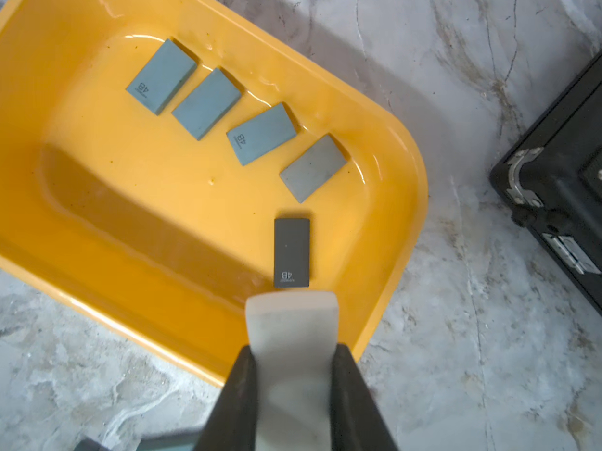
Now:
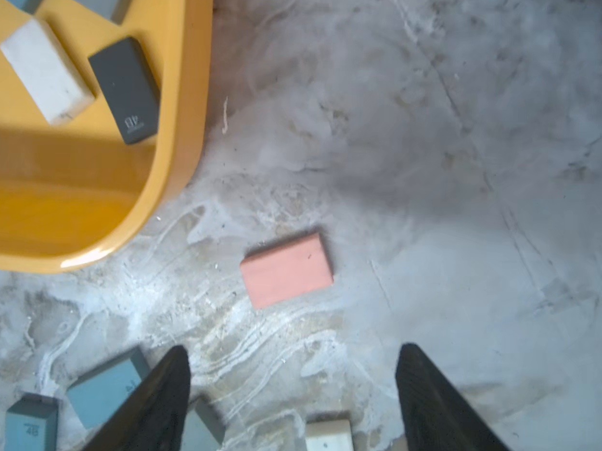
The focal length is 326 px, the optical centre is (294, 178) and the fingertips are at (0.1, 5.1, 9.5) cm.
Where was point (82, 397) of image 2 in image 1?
out of view
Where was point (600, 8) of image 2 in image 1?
[570, 322]
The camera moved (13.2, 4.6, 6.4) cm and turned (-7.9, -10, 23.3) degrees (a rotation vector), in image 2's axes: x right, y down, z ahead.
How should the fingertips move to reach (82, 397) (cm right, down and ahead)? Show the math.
Same point in image 1: out of view, so can't triangulate
Depth ≈ 18.2 cm
Right of the camera ≈ -11.9 cm
Down from the camera ≈ 11.5 cm
From the fingertips = (right, down, depth) - fingertips = (-11.9, 11.5, 18.2) - (0.1, 5.1, 9.5) = (-12.0, 6.4, 8.7) cm
Is that point where the fingertips would close? no
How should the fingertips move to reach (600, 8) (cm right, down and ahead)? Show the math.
Same point in image 1: (570, 322)
Lens distortion: small, but non-square pixels can throw off triangulation
Depth ≈ 15.6 cm
Right of the camera ≈ 14.7 cm
Down from the camera ≈ -7.6 cm
From the fingertips = (right, down, depth) - fingertips = (14.7, -7.6, 15.6) - (0.1, 5.1, 9.5) = (14.6, -12.7, 6.1) cm
Is that point where the fingertips would close? no
